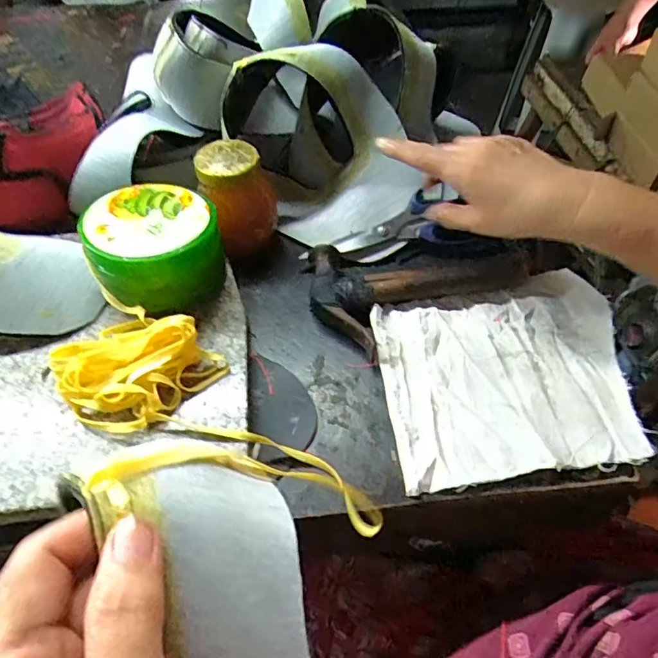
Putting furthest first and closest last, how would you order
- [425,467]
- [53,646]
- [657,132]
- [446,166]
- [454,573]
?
[657,132] > [454,573] > [446,166] > [425,467] > [53,646]

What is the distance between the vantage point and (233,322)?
16.18 inches

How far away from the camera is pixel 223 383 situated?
0.37 metres

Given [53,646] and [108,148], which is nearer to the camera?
[53,646]

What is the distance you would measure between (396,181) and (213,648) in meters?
0.42

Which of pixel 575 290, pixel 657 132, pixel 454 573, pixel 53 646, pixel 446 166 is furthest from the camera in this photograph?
pixel 657 132

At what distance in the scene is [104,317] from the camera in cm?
41.3

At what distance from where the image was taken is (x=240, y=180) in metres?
0.43

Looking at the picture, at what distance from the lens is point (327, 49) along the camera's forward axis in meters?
0.48

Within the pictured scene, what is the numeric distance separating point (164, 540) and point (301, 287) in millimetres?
313

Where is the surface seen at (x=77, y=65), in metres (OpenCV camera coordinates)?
(-0.405, -0.424, 0.819)

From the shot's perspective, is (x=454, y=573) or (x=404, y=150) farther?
(x=454, y=573)

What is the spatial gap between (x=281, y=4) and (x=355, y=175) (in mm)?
209

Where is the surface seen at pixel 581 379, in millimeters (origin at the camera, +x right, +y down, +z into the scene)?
(188, 38, 379)

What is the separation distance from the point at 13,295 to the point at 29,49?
711mm

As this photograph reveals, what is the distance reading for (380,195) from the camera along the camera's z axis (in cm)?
48.7

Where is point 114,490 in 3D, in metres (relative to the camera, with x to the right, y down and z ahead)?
(-0.073, 0.055, 0.173)

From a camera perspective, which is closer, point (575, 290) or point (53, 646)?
point (53, 646)

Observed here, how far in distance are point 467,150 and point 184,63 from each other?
0.27 metres

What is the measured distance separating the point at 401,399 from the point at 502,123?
184.3cm

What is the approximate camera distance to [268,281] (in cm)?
46.7

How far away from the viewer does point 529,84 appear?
1.30 meters

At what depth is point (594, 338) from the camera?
16.03 inches
